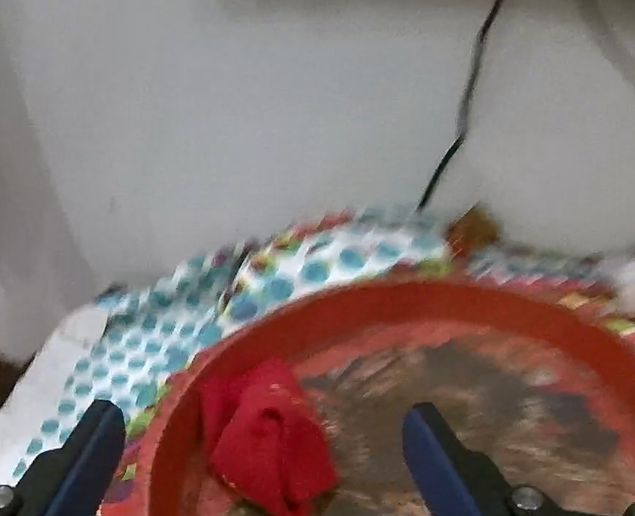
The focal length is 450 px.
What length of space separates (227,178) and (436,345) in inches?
13.51

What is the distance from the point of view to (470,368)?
303mm

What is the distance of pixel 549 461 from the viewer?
0.740 feet

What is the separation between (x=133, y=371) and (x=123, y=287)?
246 millimetres

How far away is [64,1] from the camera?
1.572 feet

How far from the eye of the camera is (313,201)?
52.9 cm

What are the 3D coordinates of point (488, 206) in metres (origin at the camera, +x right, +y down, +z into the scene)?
(0.187, -0.056, 0.465)

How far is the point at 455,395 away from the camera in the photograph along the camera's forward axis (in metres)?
0.281

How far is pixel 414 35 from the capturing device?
0.403 meters

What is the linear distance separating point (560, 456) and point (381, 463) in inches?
4.50

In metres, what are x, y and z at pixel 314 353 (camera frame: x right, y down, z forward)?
(-0.002, 0.069, 0.322)

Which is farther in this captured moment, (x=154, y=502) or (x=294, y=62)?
(x=294, y=62)

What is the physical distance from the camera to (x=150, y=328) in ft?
1.877

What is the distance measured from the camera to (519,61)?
1.253 feet

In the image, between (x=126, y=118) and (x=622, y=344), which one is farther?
(x=126, y=118)

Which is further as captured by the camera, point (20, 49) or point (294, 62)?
point (20, 49)

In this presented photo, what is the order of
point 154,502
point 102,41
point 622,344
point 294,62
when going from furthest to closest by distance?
point 102,41, point 294,62, point 622,344, point 154,502

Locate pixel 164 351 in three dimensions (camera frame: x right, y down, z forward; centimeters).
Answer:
(-19.0, 11.7, 53.0)

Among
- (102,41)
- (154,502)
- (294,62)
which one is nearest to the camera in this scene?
(154,502)

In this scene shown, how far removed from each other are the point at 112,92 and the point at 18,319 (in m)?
0.686

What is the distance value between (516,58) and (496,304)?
0.243m

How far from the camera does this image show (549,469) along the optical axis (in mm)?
221

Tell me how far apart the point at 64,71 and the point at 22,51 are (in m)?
0.105
